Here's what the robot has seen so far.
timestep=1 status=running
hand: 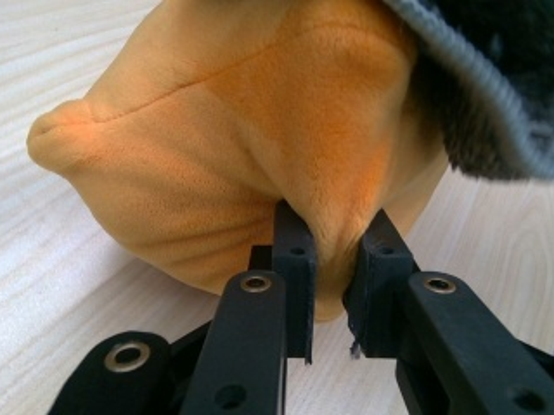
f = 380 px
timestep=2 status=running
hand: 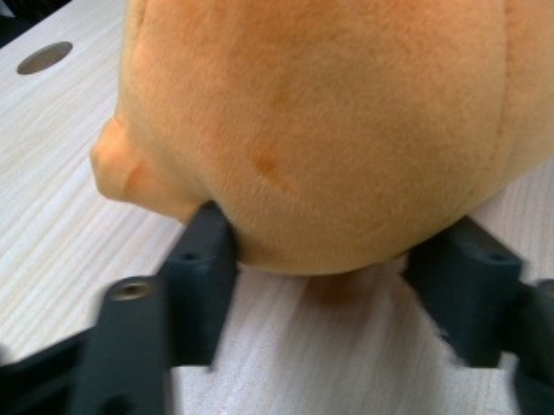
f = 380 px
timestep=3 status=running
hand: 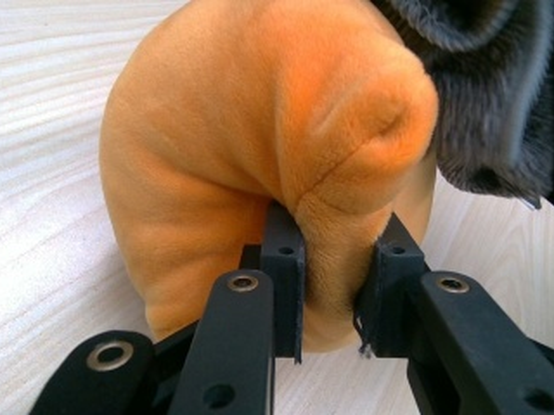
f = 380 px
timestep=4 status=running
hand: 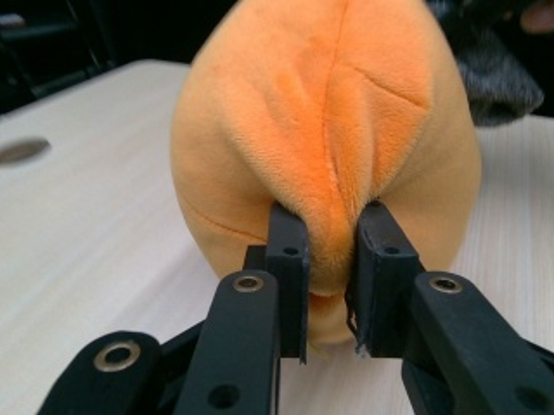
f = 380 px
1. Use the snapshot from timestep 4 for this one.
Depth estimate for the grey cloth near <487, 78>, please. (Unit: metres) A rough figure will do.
around 0.22 m
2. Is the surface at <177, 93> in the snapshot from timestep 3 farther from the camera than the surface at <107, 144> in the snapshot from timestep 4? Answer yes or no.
no
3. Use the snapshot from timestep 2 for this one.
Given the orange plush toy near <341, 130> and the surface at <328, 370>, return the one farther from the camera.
the surface at <328, 370>
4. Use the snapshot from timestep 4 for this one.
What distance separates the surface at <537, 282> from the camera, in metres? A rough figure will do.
around 0.20 m
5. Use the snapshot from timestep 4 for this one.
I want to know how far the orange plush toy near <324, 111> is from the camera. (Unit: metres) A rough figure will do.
around 0.09 m
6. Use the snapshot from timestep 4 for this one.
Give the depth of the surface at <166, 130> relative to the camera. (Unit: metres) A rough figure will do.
around 0.37 m
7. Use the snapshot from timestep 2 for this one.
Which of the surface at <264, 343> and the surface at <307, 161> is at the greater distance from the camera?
the surface at <264, 343>
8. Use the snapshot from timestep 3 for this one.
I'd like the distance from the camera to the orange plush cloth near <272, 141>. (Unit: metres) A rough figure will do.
around 0.08 m
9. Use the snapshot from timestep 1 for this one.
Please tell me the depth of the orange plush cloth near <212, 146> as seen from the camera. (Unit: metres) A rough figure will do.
around 0.11 m
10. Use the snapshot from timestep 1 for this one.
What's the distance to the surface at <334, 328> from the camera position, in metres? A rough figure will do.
around 0.17 m
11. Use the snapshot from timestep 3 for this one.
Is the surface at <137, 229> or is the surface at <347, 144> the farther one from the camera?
the surface at <137, 229>
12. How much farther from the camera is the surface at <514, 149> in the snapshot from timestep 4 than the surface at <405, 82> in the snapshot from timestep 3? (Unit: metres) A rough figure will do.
0.25 m
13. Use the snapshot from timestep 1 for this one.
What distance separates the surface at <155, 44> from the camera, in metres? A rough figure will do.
around 0.09 m
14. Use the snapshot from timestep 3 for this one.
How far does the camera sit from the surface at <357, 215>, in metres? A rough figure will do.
around 0.08 m
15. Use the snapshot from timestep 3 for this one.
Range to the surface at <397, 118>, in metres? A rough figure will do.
around 0.07 m
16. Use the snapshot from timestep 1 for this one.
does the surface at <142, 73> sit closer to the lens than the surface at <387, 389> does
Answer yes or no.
yes
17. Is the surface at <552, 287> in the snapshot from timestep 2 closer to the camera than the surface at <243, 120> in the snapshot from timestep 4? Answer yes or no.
yes
